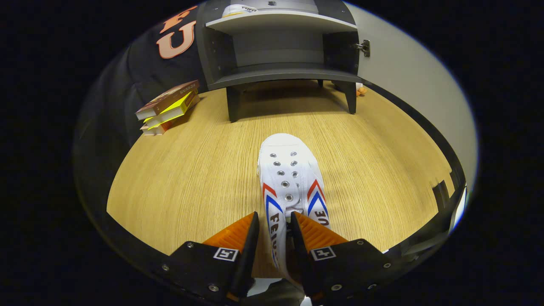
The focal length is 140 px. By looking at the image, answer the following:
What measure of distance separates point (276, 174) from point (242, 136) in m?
0.16

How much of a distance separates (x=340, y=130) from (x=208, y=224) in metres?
0.33

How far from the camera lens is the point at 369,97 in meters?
0.43

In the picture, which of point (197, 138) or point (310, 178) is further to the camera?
point (197, 138)

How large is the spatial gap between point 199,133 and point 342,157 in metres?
0.34

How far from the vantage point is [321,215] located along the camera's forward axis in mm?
139

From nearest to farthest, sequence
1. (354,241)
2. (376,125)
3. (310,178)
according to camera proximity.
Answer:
(354,241) → (310,178) → (376,125)

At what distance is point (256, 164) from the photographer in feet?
0.78

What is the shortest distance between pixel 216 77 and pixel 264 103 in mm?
176

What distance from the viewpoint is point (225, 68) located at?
0.28 m

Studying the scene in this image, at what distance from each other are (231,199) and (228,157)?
0.319ft

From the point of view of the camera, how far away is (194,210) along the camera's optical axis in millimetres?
181

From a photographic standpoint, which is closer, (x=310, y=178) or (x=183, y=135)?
(x=310, y=178)

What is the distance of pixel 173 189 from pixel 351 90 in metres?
0.48

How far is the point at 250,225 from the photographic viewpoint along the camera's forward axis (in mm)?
116

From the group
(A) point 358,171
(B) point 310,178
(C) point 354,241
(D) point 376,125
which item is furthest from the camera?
(D) point 376,125

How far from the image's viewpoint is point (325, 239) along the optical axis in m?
0.09

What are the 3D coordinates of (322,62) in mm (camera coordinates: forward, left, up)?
(382, -178, 420)

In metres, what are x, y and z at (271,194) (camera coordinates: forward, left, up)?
(0.151, 0.005, -0.046)

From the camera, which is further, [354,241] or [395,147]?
[395,147]

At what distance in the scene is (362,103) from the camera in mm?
383

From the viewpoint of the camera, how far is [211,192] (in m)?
0.20

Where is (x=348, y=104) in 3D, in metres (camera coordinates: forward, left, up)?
(0.319, -0.201, 0.171)
